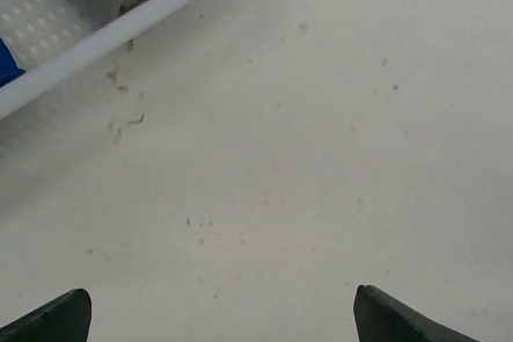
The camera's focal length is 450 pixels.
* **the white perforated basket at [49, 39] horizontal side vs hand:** left
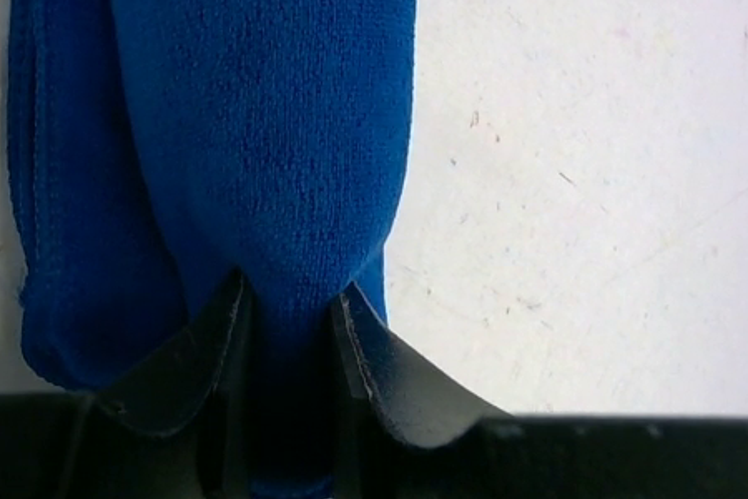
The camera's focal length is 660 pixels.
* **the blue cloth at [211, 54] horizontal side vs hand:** left
